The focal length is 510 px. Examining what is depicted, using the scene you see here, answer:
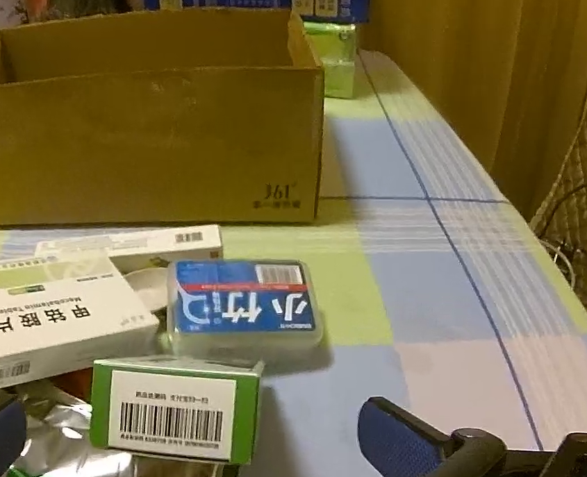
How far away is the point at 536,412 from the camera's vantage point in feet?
0.915

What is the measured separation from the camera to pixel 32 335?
22.2 cm

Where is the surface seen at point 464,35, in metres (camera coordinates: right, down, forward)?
(0.316, -0.359, 0.844)

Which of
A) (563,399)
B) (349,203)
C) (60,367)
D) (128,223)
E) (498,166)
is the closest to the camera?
(60,367)

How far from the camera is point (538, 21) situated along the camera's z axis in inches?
33.10

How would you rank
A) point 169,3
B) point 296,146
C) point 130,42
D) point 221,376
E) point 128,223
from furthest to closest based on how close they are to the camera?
point 169,3
point 130,42
point 128,223
point 296,146
point 221,376

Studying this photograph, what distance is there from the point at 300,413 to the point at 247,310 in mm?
64

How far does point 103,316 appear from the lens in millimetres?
256

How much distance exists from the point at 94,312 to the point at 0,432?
0.161m

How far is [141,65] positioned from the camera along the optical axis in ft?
1.744

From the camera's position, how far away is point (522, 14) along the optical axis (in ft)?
2.717

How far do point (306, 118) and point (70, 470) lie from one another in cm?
27.3

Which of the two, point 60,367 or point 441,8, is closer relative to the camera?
point 60,367

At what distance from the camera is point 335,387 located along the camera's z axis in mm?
290

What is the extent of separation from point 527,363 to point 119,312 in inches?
10.08

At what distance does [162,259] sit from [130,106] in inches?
4.43

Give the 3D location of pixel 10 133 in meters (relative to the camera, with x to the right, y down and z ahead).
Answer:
(-0.209, -0.083, 0.346)

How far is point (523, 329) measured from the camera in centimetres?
33.7

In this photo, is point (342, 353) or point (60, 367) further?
point (342, 353)

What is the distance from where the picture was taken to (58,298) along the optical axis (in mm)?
250

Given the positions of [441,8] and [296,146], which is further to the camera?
[441,8]

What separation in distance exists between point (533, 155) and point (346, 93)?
576mm

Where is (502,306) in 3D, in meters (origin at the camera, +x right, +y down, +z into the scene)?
(0.154, 0.046, 0.356)
